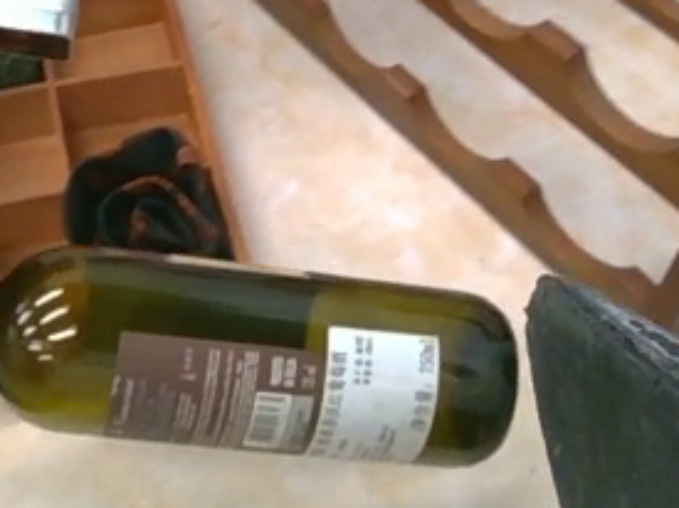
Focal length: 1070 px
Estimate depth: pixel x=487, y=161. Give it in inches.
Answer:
25.5 in.
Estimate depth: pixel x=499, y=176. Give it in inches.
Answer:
25.0 in.
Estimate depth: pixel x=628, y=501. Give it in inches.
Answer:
4.7 in.
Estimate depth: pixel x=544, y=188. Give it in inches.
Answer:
26.6 in.
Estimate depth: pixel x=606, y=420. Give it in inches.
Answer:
4.9 in.
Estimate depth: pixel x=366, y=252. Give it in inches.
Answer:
25.3 in.
